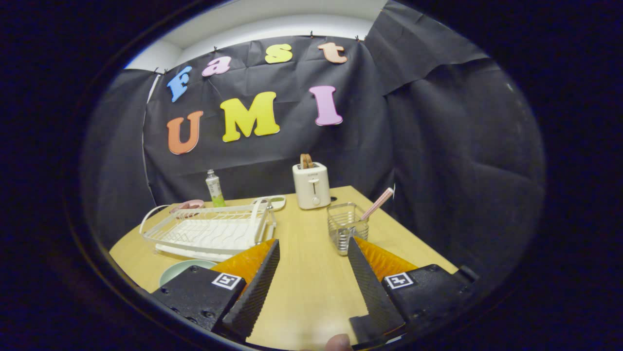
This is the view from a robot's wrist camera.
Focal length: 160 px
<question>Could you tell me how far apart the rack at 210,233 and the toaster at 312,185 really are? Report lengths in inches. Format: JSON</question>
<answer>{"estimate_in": 16.1}</answer>
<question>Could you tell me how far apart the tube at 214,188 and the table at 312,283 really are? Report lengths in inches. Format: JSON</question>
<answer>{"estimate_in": 23.5}</answer>
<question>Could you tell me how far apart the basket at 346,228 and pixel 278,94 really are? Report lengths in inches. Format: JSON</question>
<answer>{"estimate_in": 35.1}</answer>
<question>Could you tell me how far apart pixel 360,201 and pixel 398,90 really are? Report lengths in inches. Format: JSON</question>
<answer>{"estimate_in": 30.4}</answer>
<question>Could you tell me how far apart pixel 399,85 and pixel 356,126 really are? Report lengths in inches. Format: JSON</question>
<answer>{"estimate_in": 16.9}</answer>
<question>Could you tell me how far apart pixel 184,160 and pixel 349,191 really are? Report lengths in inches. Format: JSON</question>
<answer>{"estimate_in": 40.2}</answer>
